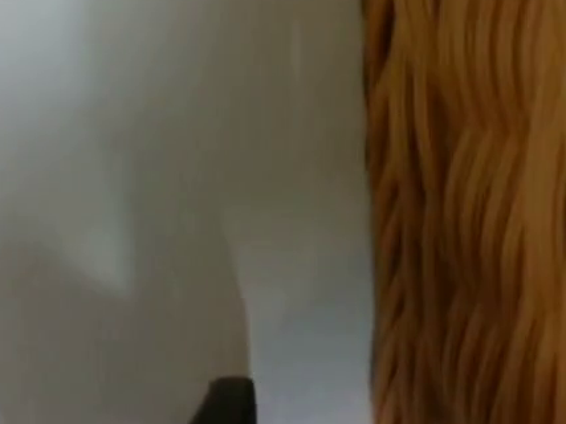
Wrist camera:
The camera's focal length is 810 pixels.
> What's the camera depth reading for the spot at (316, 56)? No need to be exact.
Approximately 129 millimeters.
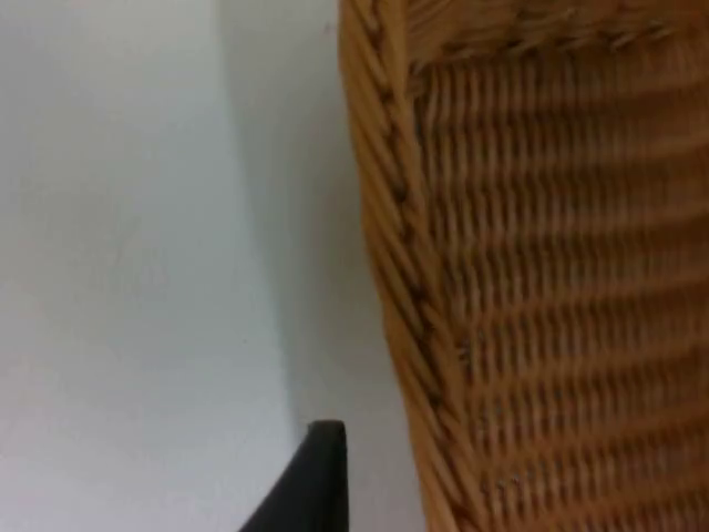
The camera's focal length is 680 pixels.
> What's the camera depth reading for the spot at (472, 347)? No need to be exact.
Approximately 228 millimeters.
